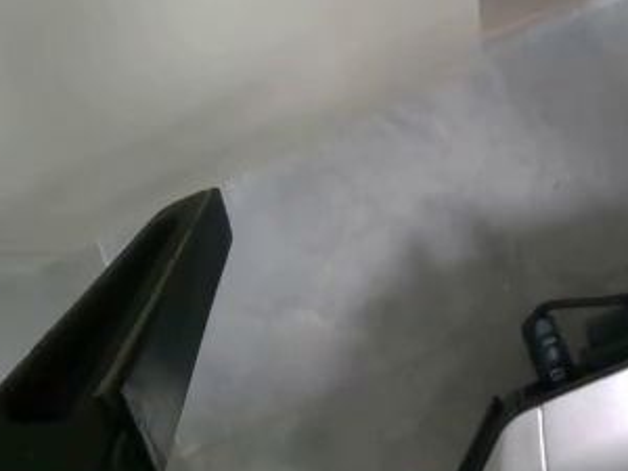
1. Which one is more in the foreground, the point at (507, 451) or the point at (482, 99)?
The point at (507, 451)
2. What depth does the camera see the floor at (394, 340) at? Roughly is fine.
68 cm
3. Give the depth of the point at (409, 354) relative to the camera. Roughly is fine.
68 cm
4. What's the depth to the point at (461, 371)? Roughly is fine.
67 cm
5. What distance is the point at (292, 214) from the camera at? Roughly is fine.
70 cm
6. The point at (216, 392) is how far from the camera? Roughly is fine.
72 cm
